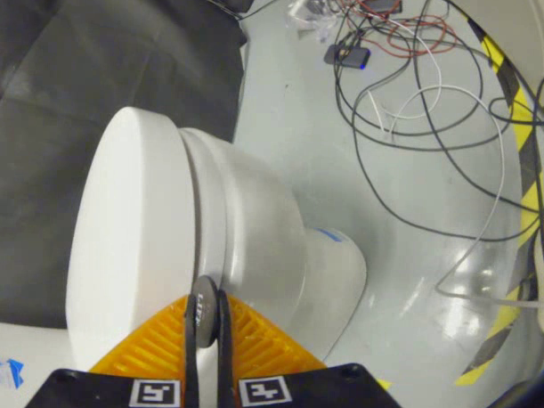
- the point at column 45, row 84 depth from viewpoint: 49 cm
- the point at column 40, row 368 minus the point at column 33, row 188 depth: -22 cm
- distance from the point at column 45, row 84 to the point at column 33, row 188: 30 cm
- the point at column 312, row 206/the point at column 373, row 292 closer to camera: the point at column 373, row 292
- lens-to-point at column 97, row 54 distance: 58 cm
